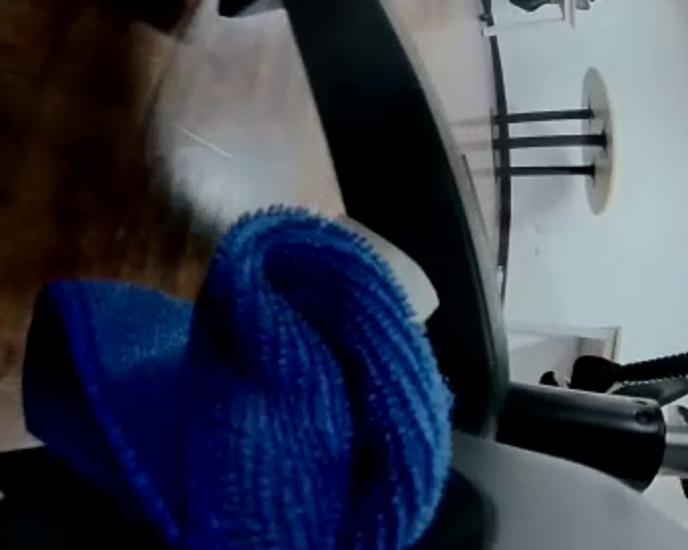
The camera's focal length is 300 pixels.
larger camera distance pixel (247, 24) or pixel (70, 257) = Pixel (247, 24).
pixel (448, 179) distance to camera = 10.8 cm.
pixel (40, 130) or pixel (120, 273) farther away = Pixel (120, 273).
nearest to cam (pixel (537, 165)|pixel (136, 130)) = Pixel (136, 130).
real distance pixel (136, 130) to pixel (40, 130) = 5.0 cm.
